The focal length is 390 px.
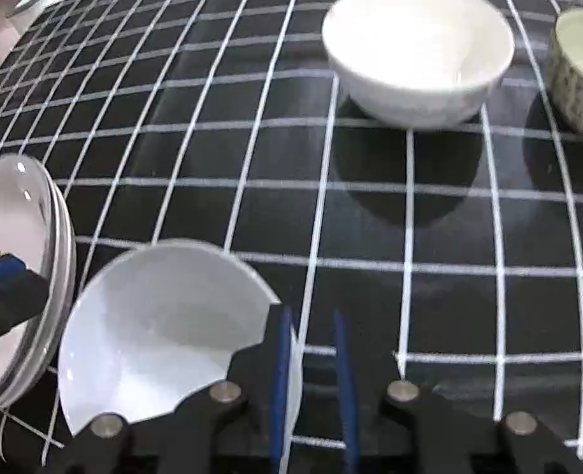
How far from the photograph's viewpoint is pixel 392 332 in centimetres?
18.2

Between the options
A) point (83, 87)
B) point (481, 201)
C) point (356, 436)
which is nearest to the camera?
point (356, 436)

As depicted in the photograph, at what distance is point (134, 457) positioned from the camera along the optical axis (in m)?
0.065

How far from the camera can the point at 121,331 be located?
0.589 feet

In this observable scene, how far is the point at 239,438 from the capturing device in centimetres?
7.1

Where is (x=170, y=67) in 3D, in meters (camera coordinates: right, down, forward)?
(-0.105, -0.143, 0.299)

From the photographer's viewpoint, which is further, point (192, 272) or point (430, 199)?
point (430, 199)

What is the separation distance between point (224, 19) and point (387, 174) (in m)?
0.224

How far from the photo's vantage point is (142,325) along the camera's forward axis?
0.601 ft

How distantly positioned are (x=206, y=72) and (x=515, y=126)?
0.760 feet

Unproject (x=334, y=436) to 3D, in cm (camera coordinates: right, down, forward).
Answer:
(1.9, 9.5, 16.7)

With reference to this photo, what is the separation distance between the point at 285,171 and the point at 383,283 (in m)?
0.089

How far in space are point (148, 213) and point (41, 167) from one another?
81 mm

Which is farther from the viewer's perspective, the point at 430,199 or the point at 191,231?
the point at 191,231

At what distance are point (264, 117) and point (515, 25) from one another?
22.3 cm

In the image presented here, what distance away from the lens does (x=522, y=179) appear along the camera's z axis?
0.197 metres

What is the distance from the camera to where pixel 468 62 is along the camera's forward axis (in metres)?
0.212

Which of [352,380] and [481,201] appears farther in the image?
[481,201]

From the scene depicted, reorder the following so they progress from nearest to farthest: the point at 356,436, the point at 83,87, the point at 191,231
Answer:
the point at 356,436 < the point at 191,231 < the point at 83,87

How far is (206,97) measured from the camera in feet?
0.892

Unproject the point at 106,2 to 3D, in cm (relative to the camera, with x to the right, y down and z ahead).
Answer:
(-24.8, -30.0, 39.9)

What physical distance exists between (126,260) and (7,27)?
249.0 cm

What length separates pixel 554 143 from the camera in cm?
20.1
